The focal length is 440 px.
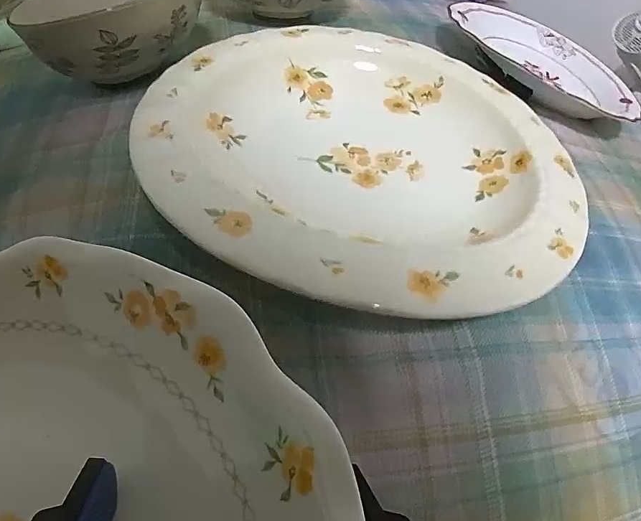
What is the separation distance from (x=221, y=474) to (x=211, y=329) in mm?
39

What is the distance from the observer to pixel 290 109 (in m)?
0.23

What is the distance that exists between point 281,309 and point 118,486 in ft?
0.27

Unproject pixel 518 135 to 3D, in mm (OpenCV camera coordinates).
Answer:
(103, -67, 206)

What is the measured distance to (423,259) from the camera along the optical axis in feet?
0.46

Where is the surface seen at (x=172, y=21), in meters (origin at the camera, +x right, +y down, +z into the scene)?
(-0.073, -0.141, 0.217)

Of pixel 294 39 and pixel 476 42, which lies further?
pixel 476 42

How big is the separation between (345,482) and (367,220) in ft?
0.38

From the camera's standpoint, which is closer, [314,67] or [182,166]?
[182,166]

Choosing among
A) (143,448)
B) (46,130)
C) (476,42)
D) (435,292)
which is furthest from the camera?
(476,42)

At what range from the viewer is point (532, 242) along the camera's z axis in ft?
0.50

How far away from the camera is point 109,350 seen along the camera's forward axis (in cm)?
12.1

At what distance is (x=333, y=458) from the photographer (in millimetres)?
90

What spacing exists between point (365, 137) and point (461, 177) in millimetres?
52

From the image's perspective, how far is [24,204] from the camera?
18.4cm

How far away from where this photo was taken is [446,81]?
0.772 feet

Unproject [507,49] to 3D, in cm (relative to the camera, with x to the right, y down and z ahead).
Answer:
(17.6, -19.7, 34.5)

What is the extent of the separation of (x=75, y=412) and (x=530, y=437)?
158 mm

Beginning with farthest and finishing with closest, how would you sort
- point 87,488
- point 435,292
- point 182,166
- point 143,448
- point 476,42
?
point 476,42
point 182,166
point 435,292
point 143,448
point 87,488

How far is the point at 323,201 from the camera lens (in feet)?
0.61

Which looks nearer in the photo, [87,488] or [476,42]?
[87,488]

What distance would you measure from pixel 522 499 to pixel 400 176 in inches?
5.69

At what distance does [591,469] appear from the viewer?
0.14 m
